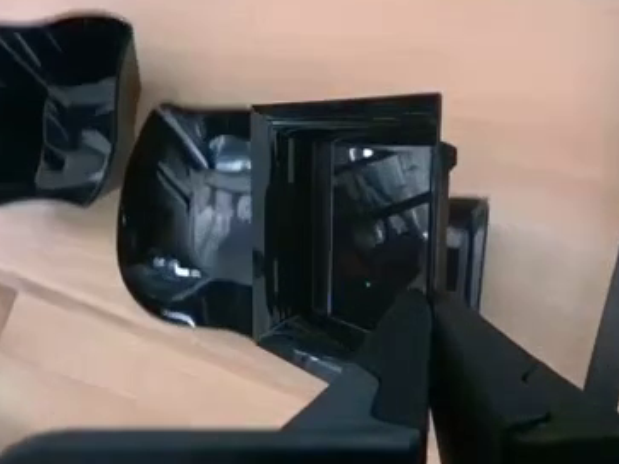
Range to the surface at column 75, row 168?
296 millimetres from the camera.
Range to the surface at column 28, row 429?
461 millimetres from the camera.
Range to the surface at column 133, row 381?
436 millimetres from the camera.
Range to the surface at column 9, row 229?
303 millimetres from the camera.
